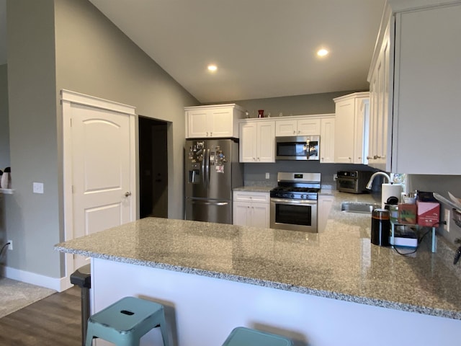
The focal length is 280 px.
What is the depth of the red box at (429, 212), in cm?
146.3
